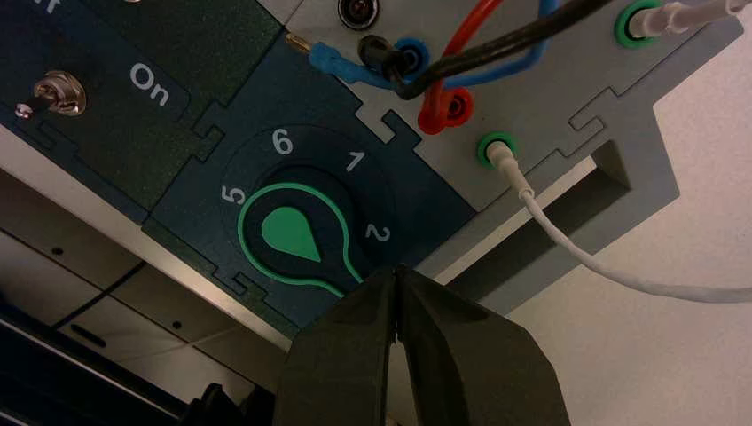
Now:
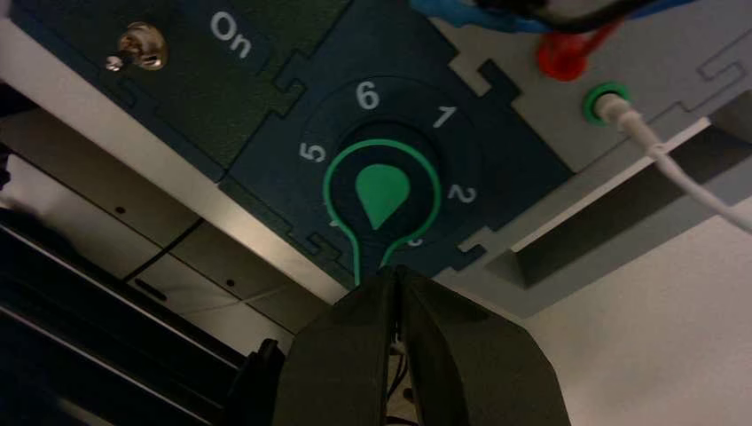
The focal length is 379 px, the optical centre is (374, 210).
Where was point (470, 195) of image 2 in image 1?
[385, 234]
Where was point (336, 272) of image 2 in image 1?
[265, 313]
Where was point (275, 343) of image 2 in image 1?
[219, 387]
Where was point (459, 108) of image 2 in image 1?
[368, 153]
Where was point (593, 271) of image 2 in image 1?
[506, 303]
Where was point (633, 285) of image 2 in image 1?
[563, 314]
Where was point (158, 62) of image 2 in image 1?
[76, 109]
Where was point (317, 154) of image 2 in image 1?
[237, 197]
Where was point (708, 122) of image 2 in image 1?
[594, 163]
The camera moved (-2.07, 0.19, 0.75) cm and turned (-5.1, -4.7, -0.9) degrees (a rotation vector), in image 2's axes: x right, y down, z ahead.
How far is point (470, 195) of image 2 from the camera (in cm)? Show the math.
Match in image 1: (385, 234)
Lens distortion: small
Without the rotation = (385, 234) rotated by (5.1, 4.7, 0.9) degrees = (416, 201)
Parallax in x = 416 - 470 = -54 px
Pixels from centre = 416 - 374 = 42 px
Depth = (focal length * move right - pixels from centre * move ahead) / parallax = (379 * (-2.07) - 42 * 0.75) / (-54) = (-784.53 - 31.5) / (-54) = -816.03 / (-54) = 15.1 cm
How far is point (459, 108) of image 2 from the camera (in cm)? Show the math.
Match in image 1: (368, 153)
Lens distortion: small
Without the rotation = (368, 153) rotated by (5.1, 4.7, 0.9) degrees = (400, 118)
Parallax in x = 400 - 459 = -59 px
Pixels from centre = 400 - 374 = 26 px
Depth = (focal length * move right - pixels from centre * move ahead) / parallax = (379 * (-2.07) - 26 * 0.75) / (-59) = (-784.53 - 19.5) / (-59) = -804.03 / (-59) = 13.6 cm
